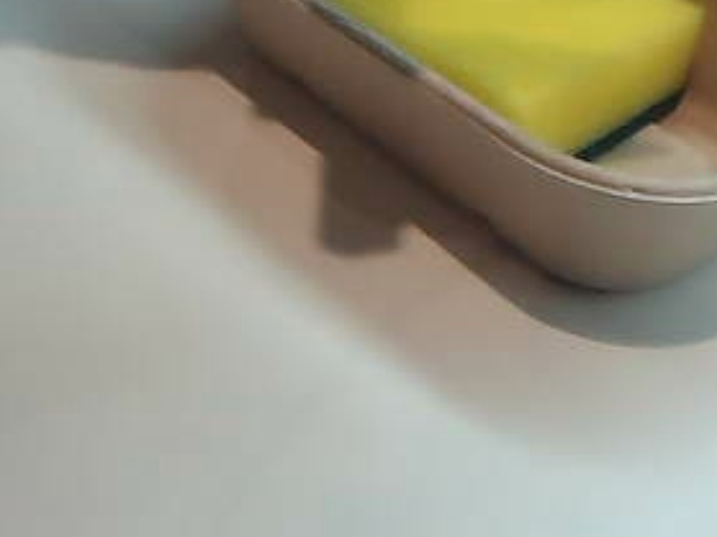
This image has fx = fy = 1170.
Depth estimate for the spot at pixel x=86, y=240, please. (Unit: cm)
About 27.6 centimetres.
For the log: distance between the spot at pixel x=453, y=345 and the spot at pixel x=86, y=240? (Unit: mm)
Approximately 89 millimetres.
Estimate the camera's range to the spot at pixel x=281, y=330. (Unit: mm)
Around 257 millimetres.
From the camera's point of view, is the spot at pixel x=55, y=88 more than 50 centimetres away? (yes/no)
no
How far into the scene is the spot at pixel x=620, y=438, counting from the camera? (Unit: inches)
That's 9.4 inches.
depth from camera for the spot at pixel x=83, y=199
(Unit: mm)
Roughly 285 millimetres from the viewpoint.
